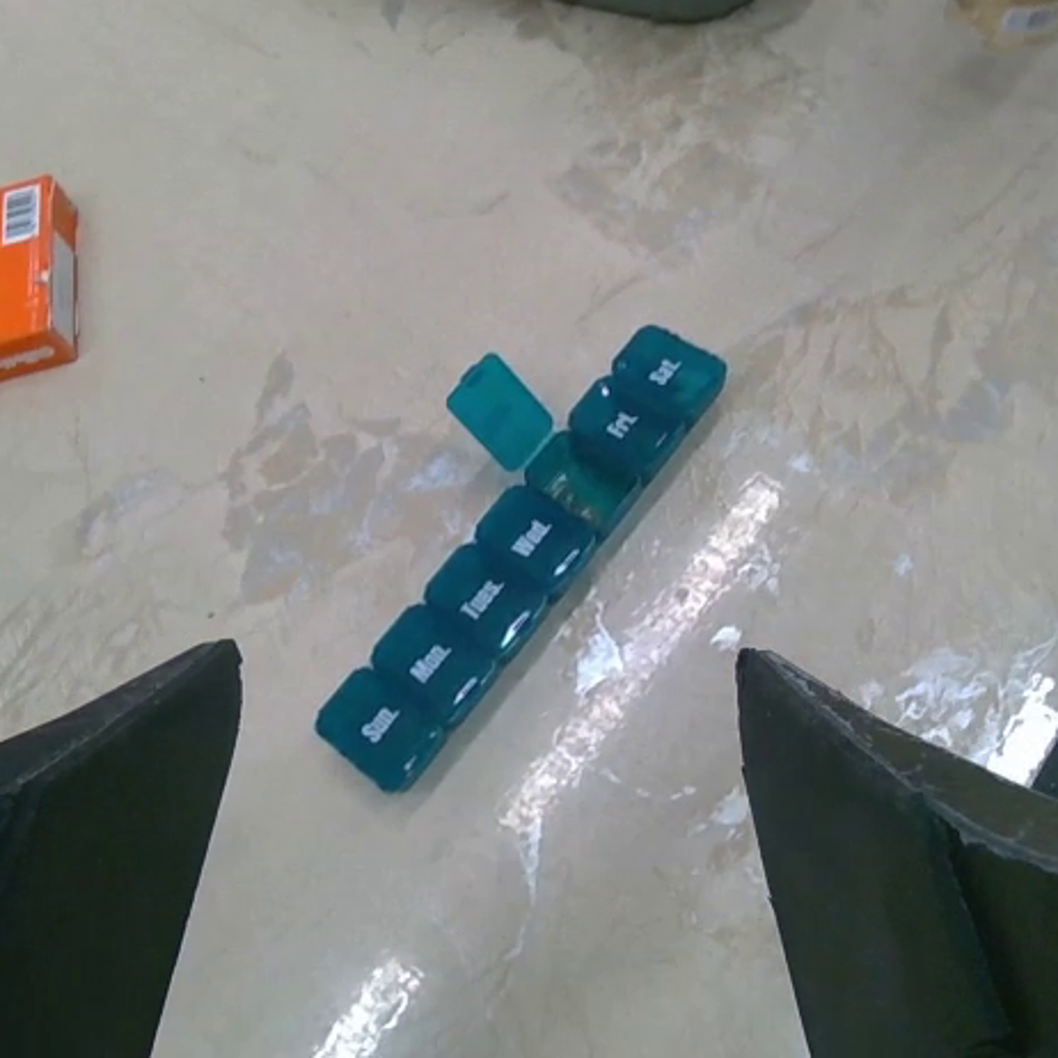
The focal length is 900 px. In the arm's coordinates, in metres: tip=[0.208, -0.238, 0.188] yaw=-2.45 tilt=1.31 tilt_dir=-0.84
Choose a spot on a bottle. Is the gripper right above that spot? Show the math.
Bottle: at (1020, 3)
Spot straight below the gripper: (584, 816)
Error right in the image ≈ 0.192 m
Error up in the image ≈ 0.297 m
Image right, in the arm's axes = (cos(yaw), sin(yaw)) = (cos(-2.45), sin(-2.45)) = (-0.770, -0.638)
Image up, in the arm's axes = (-sin(yaw), cos(yaw)) = (0.638, -0.770)
Move = error right · image right + error up · image up = 0.192 · (-0.770, -0.638) + 0.297 · (0.638, -0.770) = (0.042, -0.351) m
Goal = tip + move = (0.208, -0.238) + (0.042, -0.351) = (0.250, -0.589) m
Distance to move = √(0.042² + (-0.351)²) = 0.354 m
Lined up (within 0.02 m)? 0.354 ≥ 0.02, so no
